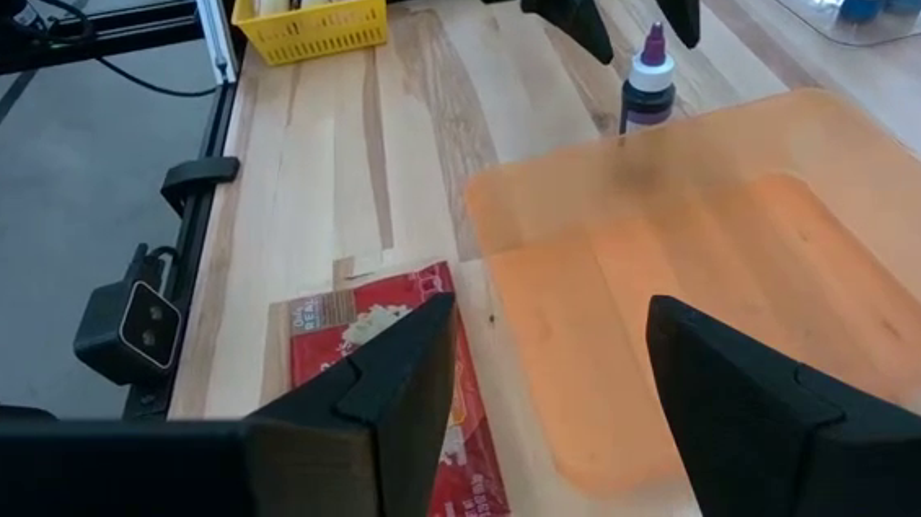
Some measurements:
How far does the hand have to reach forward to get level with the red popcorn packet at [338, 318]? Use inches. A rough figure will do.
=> Estimated 7 in.
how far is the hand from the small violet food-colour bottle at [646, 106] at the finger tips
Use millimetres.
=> The small violet food-colour bottle at [646, 106] is 272 mm away.
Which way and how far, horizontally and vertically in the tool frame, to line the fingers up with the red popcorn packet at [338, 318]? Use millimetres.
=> The in-plane displacement from the gripper axis to the red popcorn packet at [338, 318] amounts to 114 mm to the left and 112 mm down.
